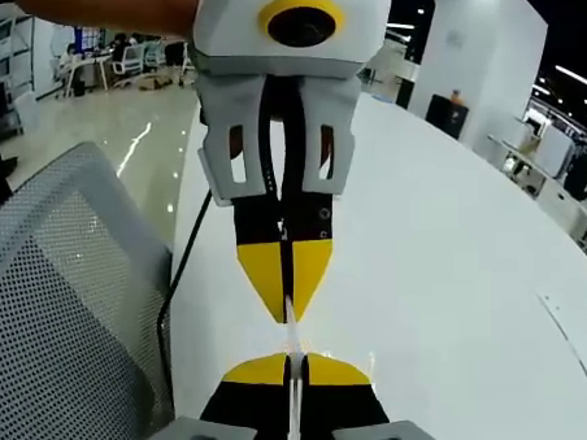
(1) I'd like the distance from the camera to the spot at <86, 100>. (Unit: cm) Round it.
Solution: I'd estimate 344cm.
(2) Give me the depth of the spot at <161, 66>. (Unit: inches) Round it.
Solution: 155in, roughly.
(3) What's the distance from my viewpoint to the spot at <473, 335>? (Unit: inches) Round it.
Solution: It's roughly 11in from the lens.
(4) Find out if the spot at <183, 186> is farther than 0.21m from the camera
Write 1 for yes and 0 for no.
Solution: 1
